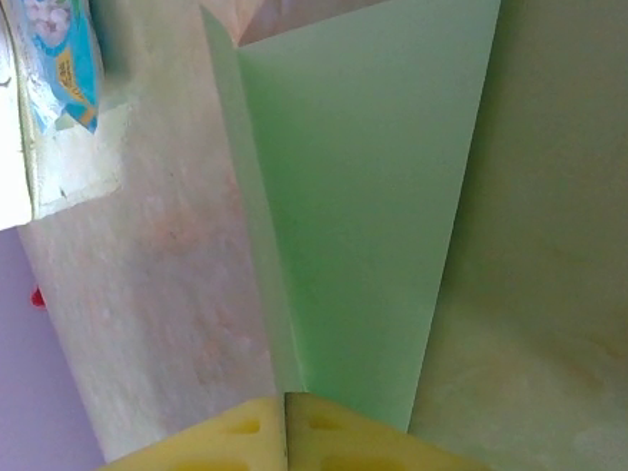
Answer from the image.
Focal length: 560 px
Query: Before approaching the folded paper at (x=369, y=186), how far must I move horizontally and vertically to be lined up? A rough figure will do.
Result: right by 2 centimetres, up by 3 centimetres
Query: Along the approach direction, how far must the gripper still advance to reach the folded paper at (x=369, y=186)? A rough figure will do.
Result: 3 centimetres
